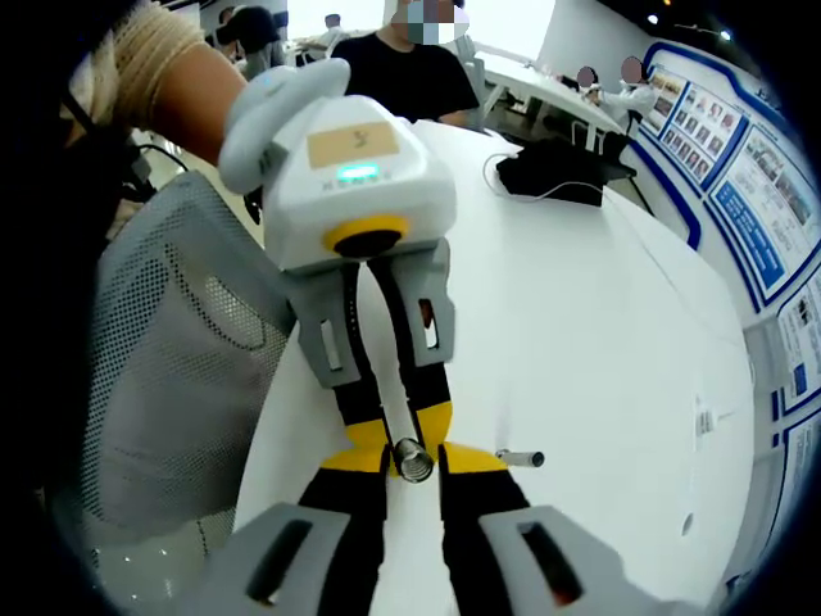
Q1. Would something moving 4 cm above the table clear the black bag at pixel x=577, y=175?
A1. no

